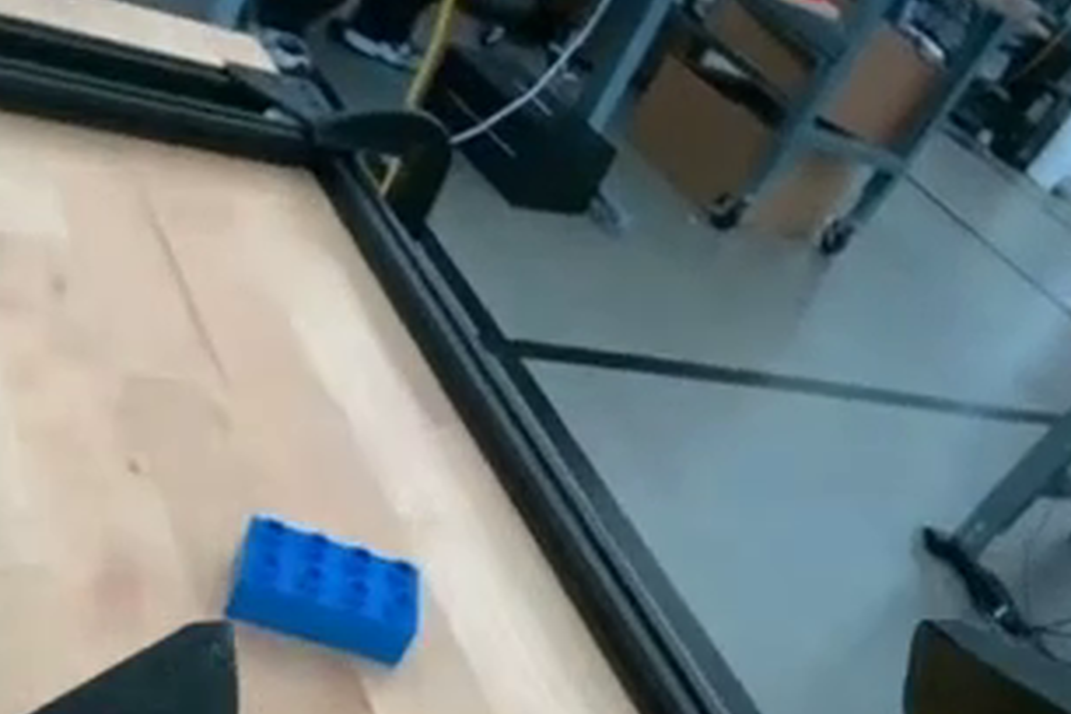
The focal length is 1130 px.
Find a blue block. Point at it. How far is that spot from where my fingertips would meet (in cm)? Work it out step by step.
Where the fingertips would meet: pixel (572, 662), depth ≈ 10.9 cm
Blue block: pixel (323, 589), depth ≈ 37.9 cm
Forward = object depth − fingertip depth = 37.9 − 10.9 = 27.0 cm
Right of the fingertips ≈ -5.7 cm
Down from the fingertips ≈ 2.2 cm
Distance = √(forward² + right² + down²) = √(27.0² + (-5.7)² + 2.2²) = 27.7 cm
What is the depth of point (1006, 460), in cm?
317.2
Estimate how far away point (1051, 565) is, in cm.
268.9
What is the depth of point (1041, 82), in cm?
546.8
